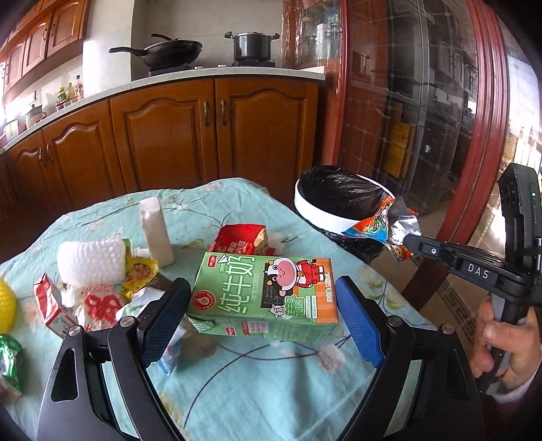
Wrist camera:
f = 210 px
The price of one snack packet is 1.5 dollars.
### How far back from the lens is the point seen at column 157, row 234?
Around 0.222 m

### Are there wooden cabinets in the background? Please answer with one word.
Yes

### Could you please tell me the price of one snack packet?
The price of one snack packet is 1.5 dollars.

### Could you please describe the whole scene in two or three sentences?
A gripper holds a green box with a red cartoon figure on it above a table covered with a light blue floral cloth, where various packets and containers are gathered on the left. A round container with a white outside and a dark lining stands at the far side of the table, and a hand on the right holds another gripper with a crumpled orange and blue wrapper at its tip. Wooden cabinets with pots and pans on top line the background.

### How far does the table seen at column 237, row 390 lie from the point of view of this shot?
Around 0.133 m

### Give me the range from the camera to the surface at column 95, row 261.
Around 0.158 m

